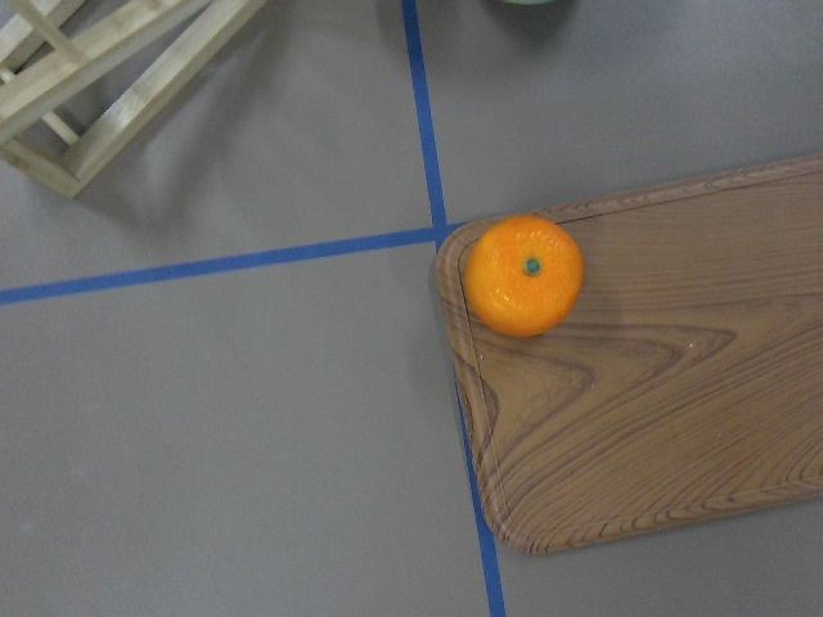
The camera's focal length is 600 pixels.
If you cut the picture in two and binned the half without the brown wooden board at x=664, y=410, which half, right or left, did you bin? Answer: left
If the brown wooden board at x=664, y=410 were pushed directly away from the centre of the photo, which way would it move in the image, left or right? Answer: right
